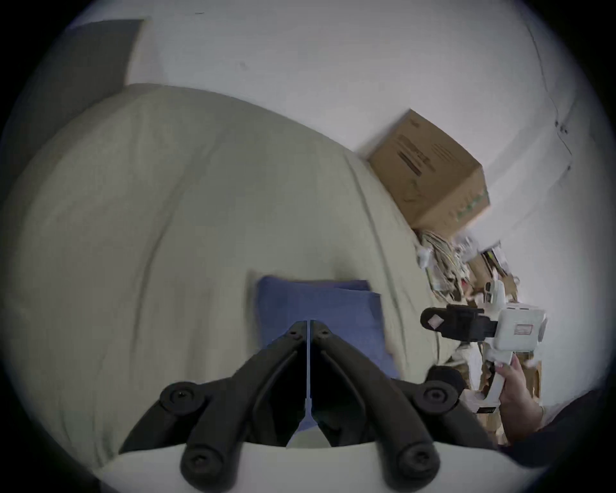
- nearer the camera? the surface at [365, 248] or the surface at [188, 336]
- The surface at [188, 336].
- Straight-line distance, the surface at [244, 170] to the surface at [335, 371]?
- Approximately 398 mm.
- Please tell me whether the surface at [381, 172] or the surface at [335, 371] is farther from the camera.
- The surface at [381, 172].
